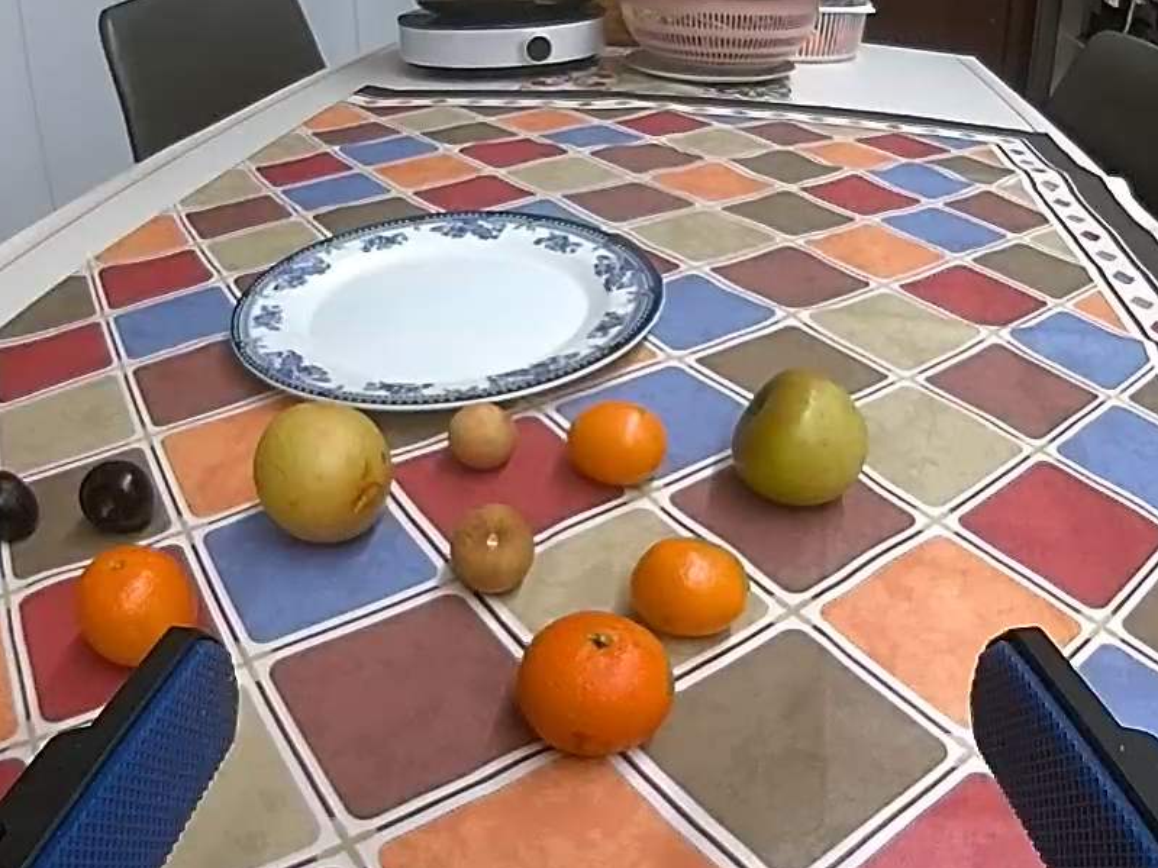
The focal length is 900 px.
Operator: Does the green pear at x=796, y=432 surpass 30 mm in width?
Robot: yes
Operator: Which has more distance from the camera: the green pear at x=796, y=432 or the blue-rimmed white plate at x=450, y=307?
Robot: the blue-rimmed white plate
